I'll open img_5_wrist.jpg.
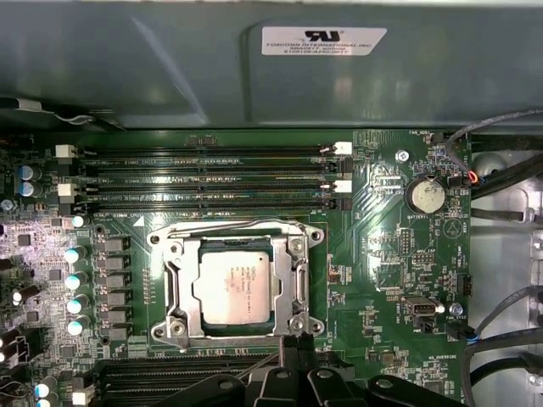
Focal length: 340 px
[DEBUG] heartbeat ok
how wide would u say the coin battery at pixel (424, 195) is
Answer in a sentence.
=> The breadth of the coin battery at pixel (424, 195) is about 2.3cm.
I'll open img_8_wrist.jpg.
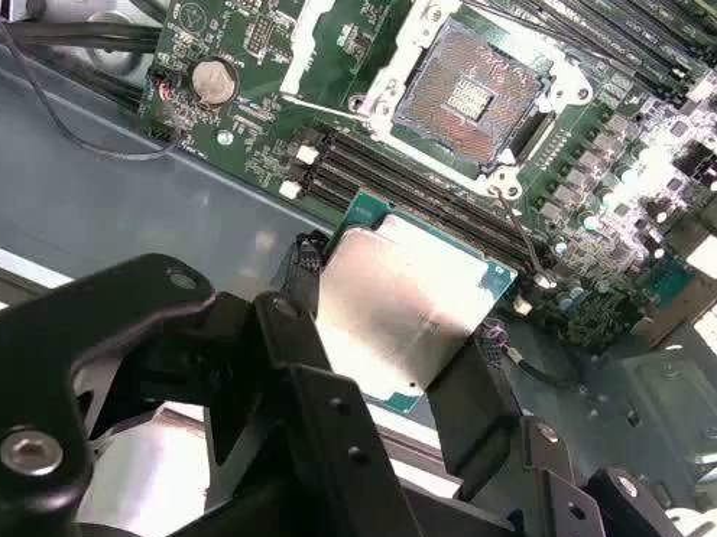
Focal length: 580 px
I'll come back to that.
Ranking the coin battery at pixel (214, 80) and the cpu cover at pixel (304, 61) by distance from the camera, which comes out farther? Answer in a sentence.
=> Comparing how far the coin battery at pixel (214, 80) and the cpu cover at pixel (304, 61) are from the camera, the farther is the coin battery.
